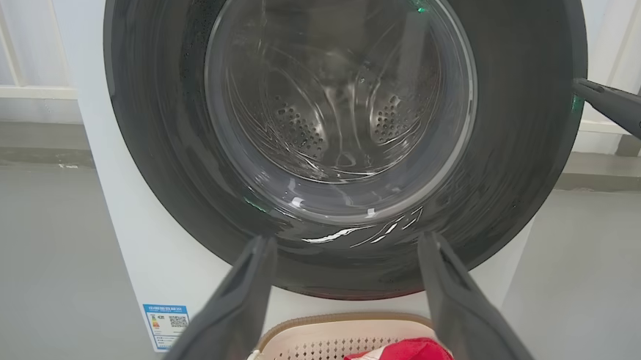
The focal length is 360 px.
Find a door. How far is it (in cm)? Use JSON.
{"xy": [529, 72], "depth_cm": 37.2}
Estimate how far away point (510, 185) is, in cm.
42.0
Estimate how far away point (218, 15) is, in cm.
37.7
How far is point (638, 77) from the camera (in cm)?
150.3
